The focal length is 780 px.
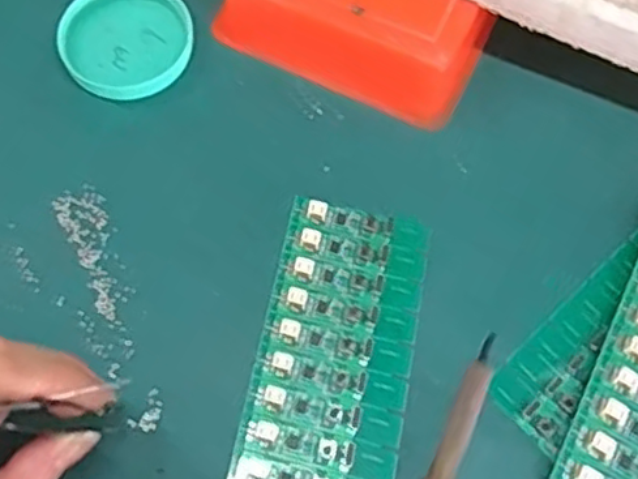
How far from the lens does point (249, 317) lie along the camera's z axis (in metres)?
0.347

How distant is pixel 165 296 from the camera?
1.139 ft

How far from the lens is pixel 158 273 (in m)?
0.351

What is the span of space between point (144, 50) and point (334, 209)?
0.427ft

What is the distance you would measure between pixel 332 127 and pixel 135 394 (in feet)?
0.504

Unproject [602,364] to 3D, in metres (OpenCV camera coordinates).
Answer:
(0.113, 0.048, 0.340)

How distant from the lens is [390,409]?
337 millimetres

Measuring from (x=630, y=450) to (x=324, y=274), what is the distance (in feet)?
0.448

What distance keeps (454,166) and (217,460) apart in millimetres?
170

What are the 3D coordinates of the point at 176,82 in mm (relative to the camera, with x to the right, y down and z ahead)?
(-73, -80, 389)

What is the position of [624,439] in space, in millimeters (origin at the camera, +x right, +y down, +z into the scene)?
(117, 75, 332)

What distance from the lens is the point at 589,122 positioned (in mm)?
390

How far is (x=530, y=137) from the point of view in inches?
15.24

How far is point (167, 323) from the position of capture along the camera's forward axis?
344mm

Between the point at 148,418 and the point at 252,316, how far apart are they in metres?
0.060

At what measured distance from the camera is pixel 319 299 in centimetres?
35.0

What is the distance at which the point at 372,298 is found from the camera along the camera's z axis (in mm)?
352

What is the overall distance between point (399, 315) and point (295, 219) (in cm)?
6.2
